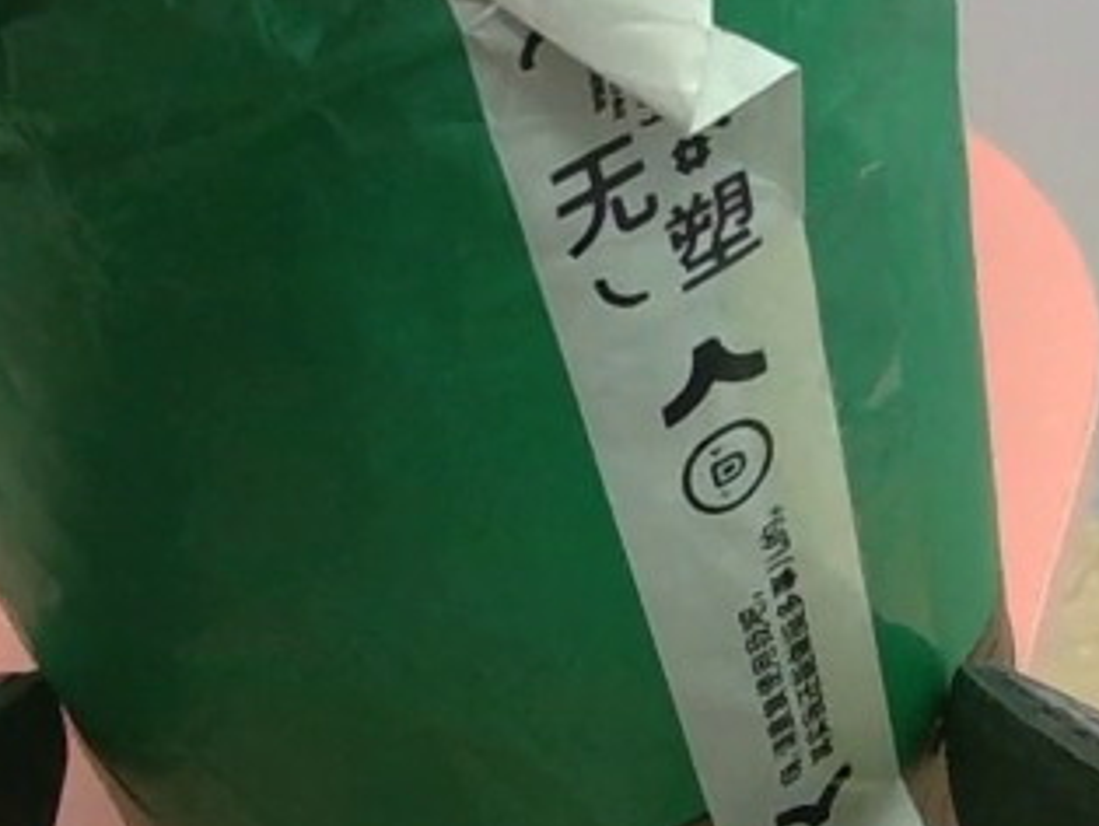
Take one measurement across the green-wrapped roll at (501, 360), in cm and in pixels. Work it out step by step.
True size ≈ 8.1 cm
Opposite edges: (16, 631), (957, 106)
Apparent size = √((957 - 16)² + (631 - 106)²) = 1078 px
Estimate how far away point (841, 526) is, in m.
0.113
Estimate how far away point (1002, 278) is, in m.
0.237
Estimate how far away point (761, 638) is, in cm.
11.3
